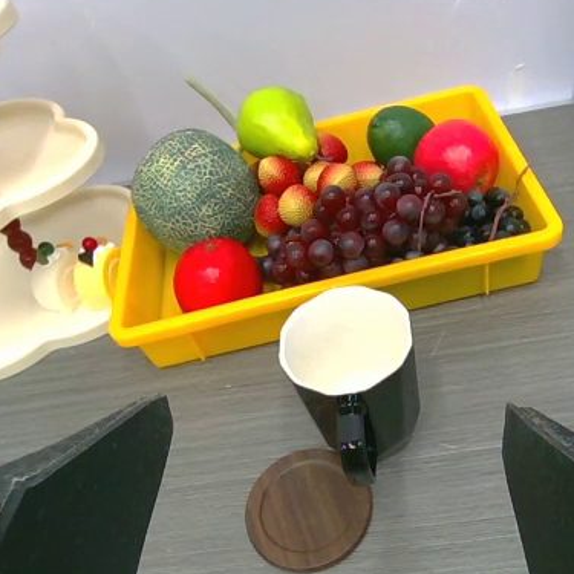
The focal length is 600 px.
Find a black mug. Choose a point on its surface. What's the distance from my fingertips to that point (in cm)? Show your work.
Where the fingertips would meet: at (332, 417), depth ≈ 14.9 cm
Black mug: at (346, 342), depth ≈ 38.3 cm
Ahead = object depth - fingertip depth = 38.3 - 14.9 = 23.4 cm
Right of the fingertips ≈ 0.5 cm
Down from the fingertips ≈ -2.0 cm
Total distance = sqrt(ahead^2 + right^2 + down^2) = sqrt(23.4^2 + 0.5^2 + (-2.0)^2) = 23.5 cm
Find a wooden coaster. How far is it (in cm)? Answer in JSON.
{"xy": [308, 515], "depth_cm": 41.2}
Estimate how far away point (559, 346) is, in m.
0.468
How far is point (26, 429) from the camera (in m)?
0.516
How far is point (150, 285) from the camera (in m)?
0.557
